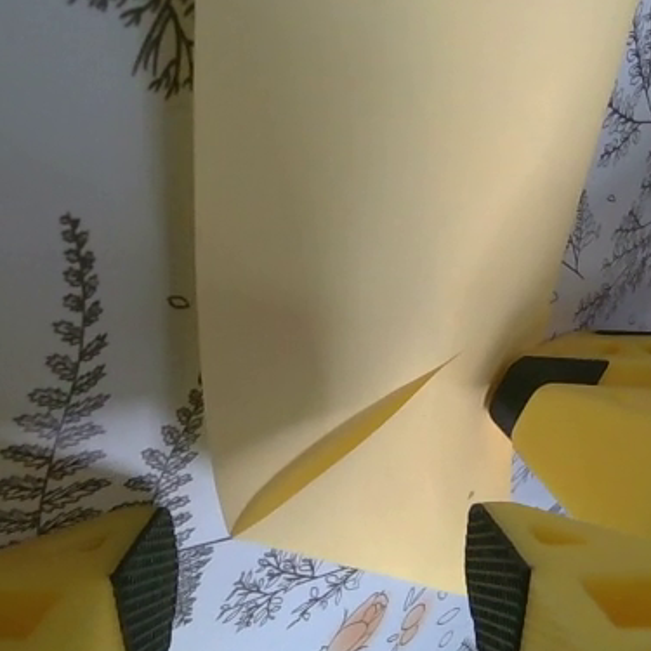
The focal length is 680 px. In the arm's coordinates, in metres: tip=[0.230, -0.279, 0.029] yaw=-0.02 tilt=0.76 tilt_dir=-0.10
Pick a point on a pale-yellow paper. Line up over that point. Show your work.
Pale-yellow paper: pixel (412, 28)
Spot straight below the gripper: (254, 478)
Offset right in the image ≈ 0.030 m
Offset up in the image ≈ 0.062 m
Image right, in the arm's axes = (cos(yaw), sin(yaw)) = (cos(-0.02), sin(-0.02)) = (1.000, -0.020)
Image up, in the arm's axes = (-sin(yaw), cos(yaw)) = (0.020, 1.000)
Move = offset right * image right + offset up * image up = 0.030 * (1.000, -0.020) + 0.062 * (0.020, 1.000) = (0.031, 0.061) m
Target = tip + move = (0.230, -0.279) + (0.031, 0.061) = (0.261, -0.218) m
Length of the move = sqrt(0.031^2 + 0.061^2) = 0.068 m
Lined up before the move (within 0.02 m)? 0.068 >= 0.02, so no
